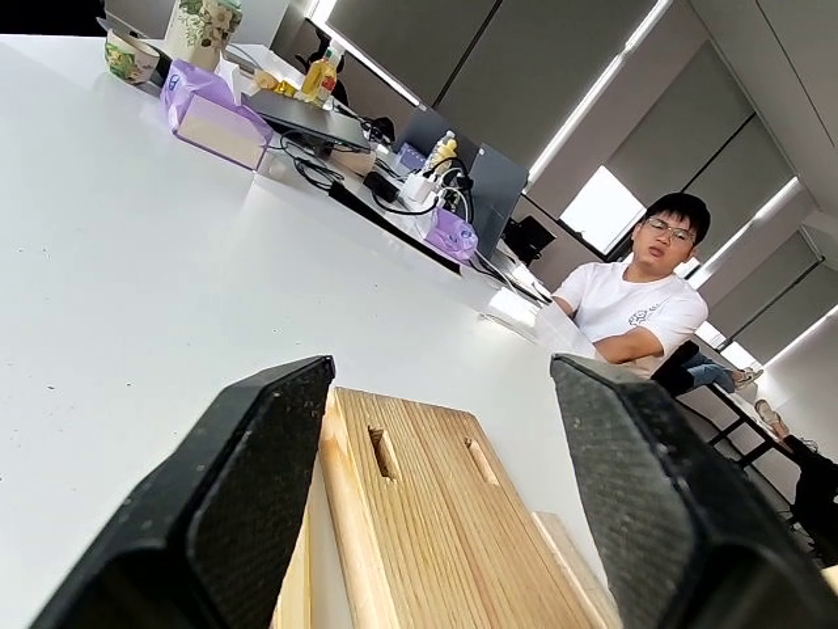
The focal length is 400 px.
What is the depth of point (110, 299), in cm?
22.7
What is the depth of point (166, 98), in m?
0.47
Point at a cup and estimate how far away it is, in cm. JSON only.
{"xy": [132, 59], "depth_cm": 47.0}
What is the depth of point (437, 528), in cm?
20.3
